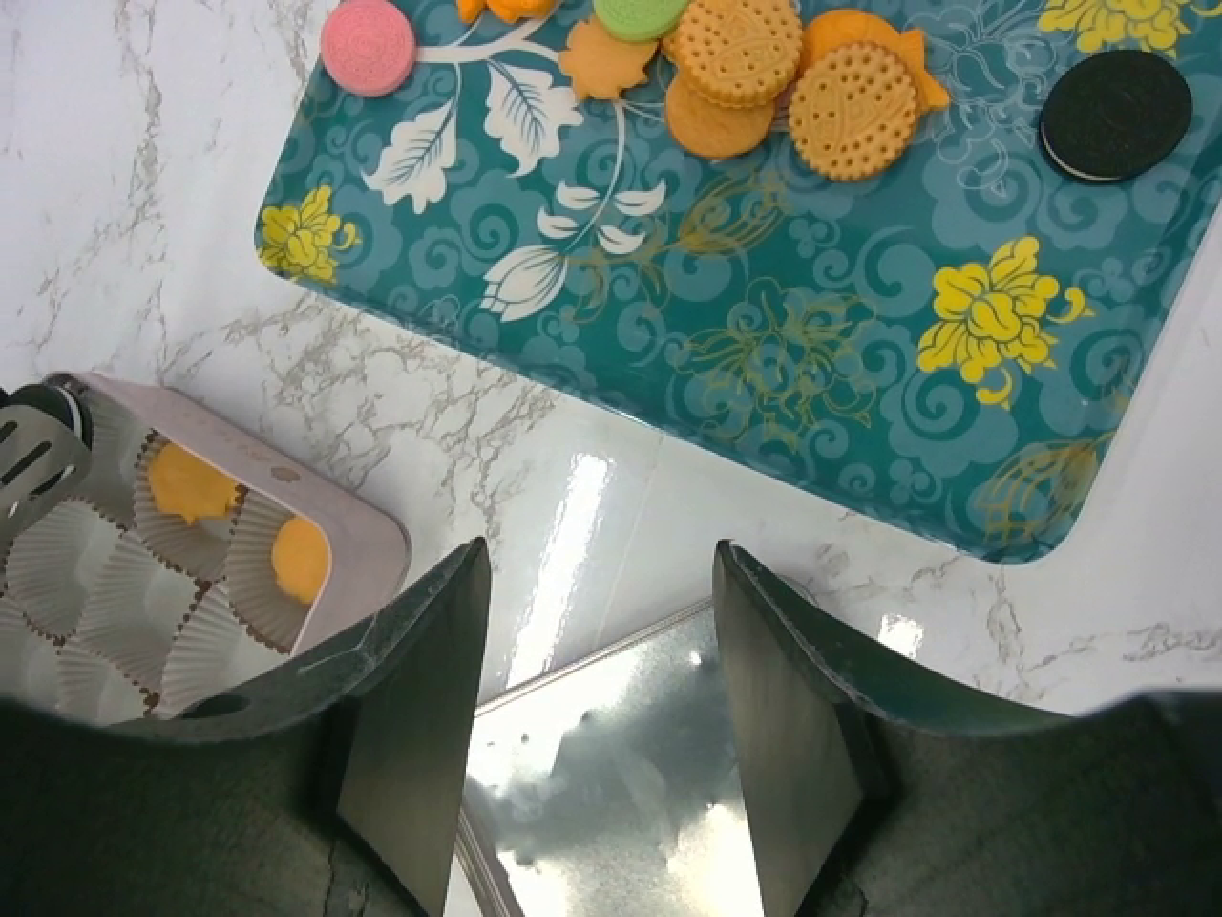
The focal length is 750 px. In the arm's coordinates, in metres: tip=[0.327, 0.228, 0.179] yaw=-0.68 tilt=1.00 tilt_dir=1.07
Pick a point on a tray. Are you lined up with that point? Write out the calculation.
Tray: pixel (766, 310)
Where the gripper would land, going straight down: (711, 551)
Gap right in the image ≈ 0.025 m
Gap up in the image ≈ 0.098 m
Image right, in the arm's axes = (cos(yaw), sin(yaw)) = (cos(-0.68), sin(-0.68)) = (0.778, -0.629)
Image up, in the arm's axes = (-sin(yaw), cos(yaw)) = (0.629, 0.778)
Move = gap right × image right + gap up × image up = 0.025 × (0.778, -0.629) + 0.098 × (0.629, 0.778) = (0.081, 0.061) m
Target = tip + move = (0.327, 0.228) + (0.081, 0.061) = (0.408, 0.289) m
Distance to move = √(0.081² + 0.061²) = 0.101 m
Lined up (within 0.02 m)? 0.101 ≥ 0.02, so no
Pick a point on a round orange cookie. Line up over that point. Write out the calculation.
Round orange cookie: pixel (715, 132)
Where the gripper would land, going straight down: (711, 551)
Gap right in the image ≈ 0.010 m
Gap up in the image ≈ 0.165 m
Image right, in the arm's axes = (cos(yaw), sin(yaw)) = (cos(-0.68), sin(-0.68)) = (0.778, -0.629)
Image up, in the arm's axes = (-sin(yaw), cos(yaw)) = (0.629, 0.778)
Move = gap right × image right + gap up × image up = 0.010 × (0.778, -0.629) + 0.165 × (0.629, 0.778) = (0.112, 0.122) m
Target = tip + move = (0.327, 0.228) + (0.112, 0.122) = (0.439, 0.350) m
Distance to move = √(0.112² + 0.122²) = 0.166 m
Lined up before the move (within 0.02 m)? 0.166 ≥ 0.02, so no
